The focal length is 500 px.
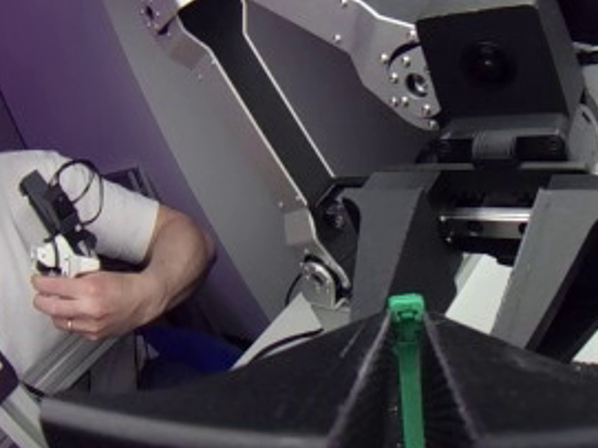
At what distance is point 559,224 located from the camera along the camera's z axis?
0.392ft

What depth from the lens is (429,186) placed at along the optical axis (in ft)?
0.541

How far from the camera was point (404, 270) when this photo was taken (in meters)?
0.149

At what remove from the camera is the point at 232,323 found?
6.023ft

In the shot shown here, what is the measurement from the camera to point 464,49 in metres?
0.149

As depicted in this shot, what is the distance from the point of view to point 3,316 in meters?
0.646

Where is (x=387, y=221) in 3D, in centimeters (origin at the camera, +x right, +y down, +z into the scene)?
(2.8, -0.1, 15.6)

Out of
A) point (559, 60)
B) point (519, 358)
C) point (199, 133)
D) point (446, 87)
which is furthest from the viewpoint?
point (199, 133)

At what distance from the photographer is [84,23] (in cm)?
132.6

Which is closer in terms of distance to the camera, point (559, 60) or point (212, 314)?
point (559, 60)

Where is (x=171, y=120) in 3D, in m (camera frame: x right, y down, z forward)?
(-0.374, -0.286, 1.387)

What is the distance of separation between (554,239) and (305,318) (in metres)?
0.536

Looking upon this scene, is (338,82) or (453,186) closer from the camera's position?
(453,186)

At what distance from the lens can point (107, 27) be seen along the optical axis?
4.116ft

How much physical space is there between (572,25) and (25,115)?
249.5 centimetres

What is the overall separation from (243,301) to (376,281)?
1.559m

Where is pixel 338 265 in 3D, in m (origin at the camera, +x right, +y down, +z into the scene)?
(0.034, 0.037, 0.437)

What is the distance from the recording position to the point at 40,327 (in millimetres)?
687

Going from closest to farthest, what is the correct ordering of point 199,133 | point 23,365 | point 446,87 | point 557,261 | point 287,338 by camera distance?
point 557,261 → point 446,87 → point 287,338 → point 23,365 → point 199,133

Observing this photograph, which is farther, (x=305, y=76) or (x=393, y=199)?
(x=305, y=76)

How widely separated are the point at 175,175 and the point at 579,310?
4.563 ft

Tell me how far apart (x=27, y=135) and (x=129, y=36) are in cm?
134.2

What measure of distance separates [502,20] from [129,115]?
1.448 metres
